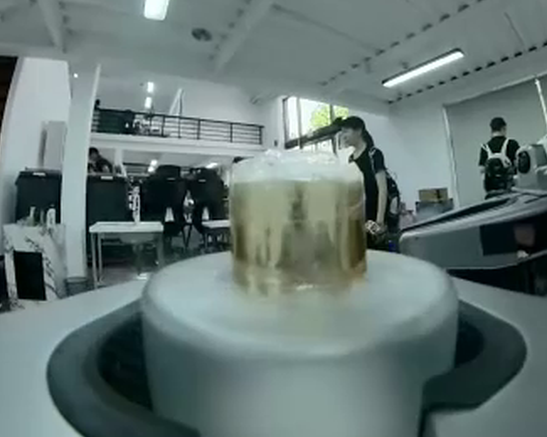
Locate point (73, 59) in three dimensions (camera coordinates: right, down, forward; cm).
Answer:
(-252.1, -175.0, 227.5)

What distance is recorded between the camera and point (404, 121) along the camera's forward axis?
507.3cm

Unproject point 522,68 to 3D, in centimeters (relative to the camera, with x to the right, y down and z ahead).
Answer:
(440.2, -235.4, 270.8)

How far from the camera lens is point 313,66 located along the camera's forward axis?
3.526m

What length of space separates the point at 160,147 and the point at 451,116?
29.245ft

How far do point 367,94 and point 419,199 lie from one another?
8.407 feet

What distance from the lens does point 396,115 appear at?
17.016 feet

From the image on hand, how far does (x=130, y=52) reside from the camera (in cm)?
263.1

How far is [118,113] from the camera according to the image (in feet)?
25.902

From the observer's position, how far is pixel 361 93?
476.0 cm

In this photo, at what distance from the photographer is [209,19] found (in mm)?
2267

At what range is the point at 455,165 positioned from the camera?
4416 millimetres

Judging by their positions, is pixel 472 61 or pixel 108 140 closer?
pixel 472 61

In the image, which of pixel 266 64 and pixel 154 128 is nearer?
pixel 266 64

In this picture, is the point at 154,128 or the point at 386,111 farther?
the point at 154,128

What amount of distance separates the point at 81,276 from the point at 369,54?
4.806 m

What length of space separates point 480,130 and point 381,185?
3891mm
